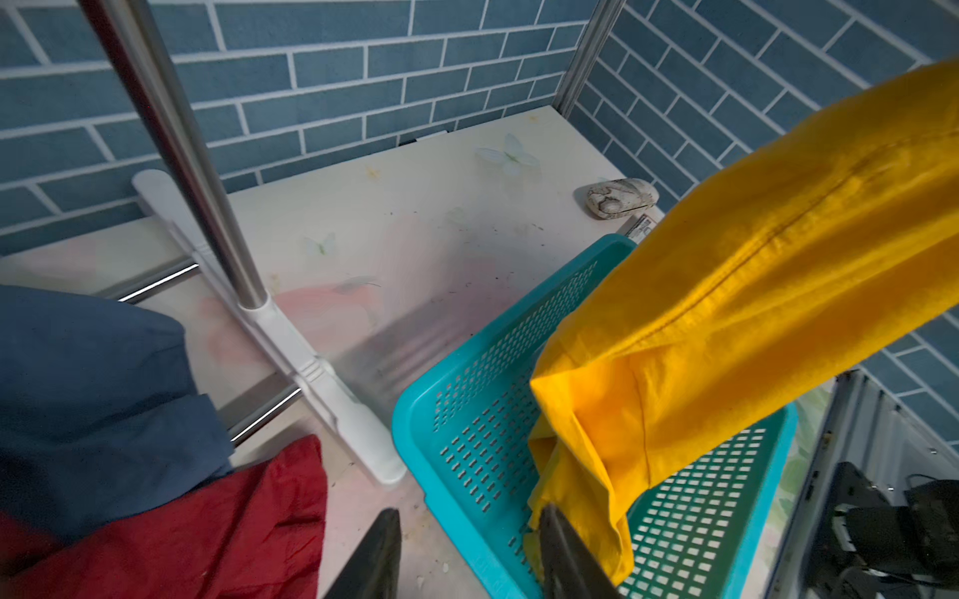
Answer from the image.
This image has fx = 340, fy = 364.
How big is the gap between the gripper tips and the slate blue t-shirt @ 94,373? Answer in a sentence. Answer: The gap between the jaw tips and the slate blue t-shirt @ 94,373 is about 33.2 centimeters.
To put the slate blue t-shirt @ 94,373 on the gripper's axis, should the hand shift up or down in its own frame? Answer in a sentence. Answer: To aim directly at the slate blue t-shirt @ 94,373, the end effector must shift, in its own frame, down.
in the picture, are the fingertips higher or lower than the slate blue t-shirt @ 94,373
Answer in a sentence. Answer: In the picture, the fingertips appear lower than the slate blue t-shirt @ 94,373.
